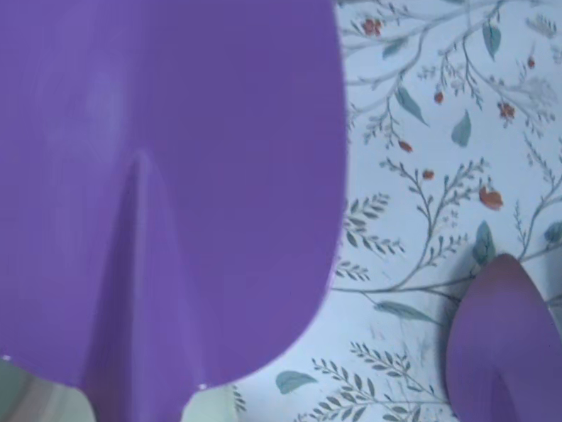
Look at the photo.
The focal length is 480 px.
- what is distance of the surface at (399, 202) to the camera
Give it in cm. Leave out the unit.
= 35.0
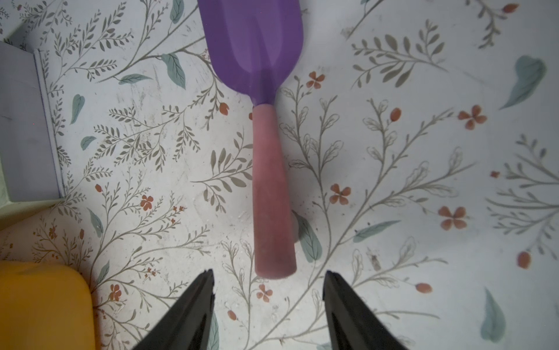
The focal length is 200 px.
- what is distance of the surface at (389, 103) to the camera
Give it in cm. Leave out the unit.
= 12.4
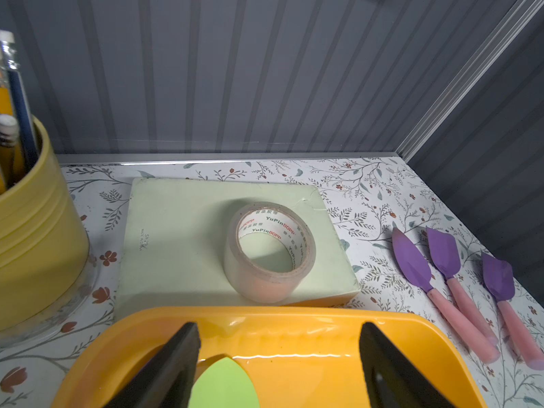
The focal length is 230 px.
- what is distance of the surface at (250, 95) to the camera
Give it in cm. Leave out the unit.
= 39.8
